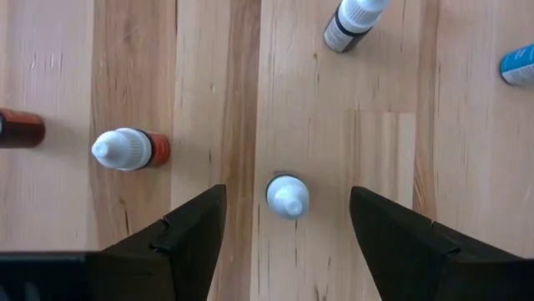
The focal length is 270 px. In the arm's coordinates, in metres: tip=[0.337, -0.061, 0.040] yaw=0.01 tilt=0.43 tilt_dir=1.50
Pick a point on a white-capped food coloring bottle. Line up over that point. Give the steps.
White-capped food coloring bottle: pixel (287, 198)
Spot straight below the gripper: (294, 199)
Error right in the picture ≈ -0.003 m
Error up in the picture ≈ 0.001 m
Picture right, in the arm's axes = (cos(yaw), sin(yaw)) = (cos(0.01), sin(0.01)) = (1.000, 0.010)
Picture up, in the arm's axes = (-sin(yaw), cos(yaw)) = (-0.010, 1.000)
Move = error right · picture right + error up · picture up = -0.003 · (1.000, 0.010) + 0.001 · (-0.010, 1.000) = (-0.003, 0.001) m
New position = tip + move = (0.337, -0.061) + (-0.003, 0.001) = (0.334, -0.060) m
Length of the move = √((-0.003)² + 0.001²) = 0.003 m
Lined up before moving (within 0.02 m)? 0.003 < 0.02, so yes
